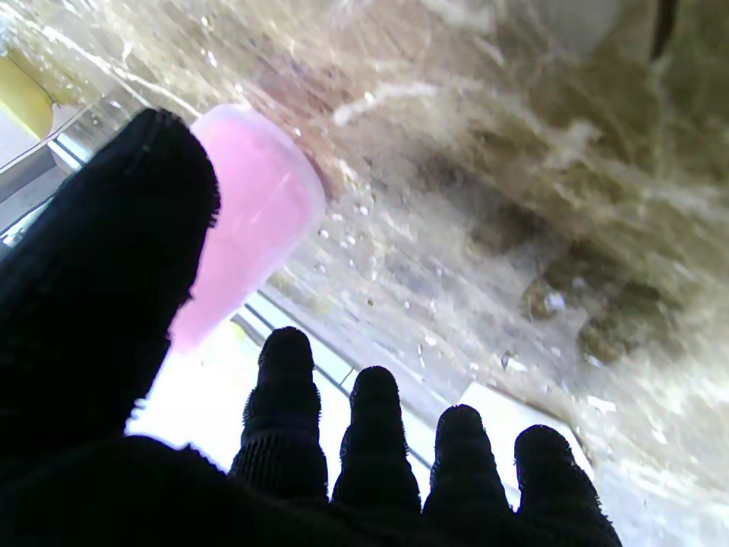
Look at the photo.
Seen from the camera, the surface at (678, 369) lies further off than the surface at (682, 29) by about 2.1 in.
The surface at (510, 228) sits 4.2 in from the camera.
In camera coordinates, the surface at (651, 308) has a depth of 3.8 in.
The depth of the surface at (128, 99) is 9.6 in.
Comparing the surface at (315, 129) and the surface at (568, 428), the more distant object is the surface at (568, 428).
